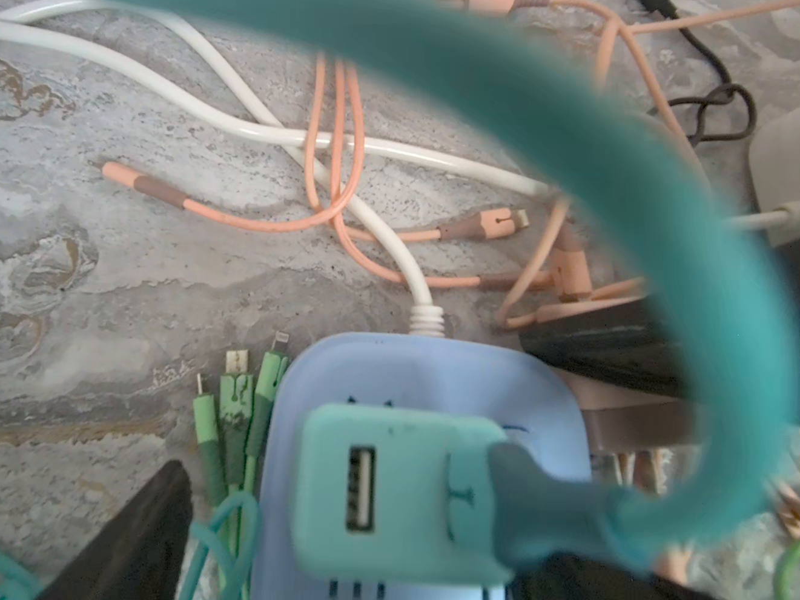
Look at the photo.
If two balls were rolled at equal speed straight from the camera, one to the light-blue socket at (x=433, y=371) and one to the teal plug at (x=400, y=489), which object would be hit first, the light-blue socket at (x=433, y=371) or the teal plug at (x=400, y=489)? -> the teal plug
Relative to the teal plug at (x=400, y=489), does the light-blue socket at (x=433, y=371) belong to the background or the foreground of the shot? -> the background
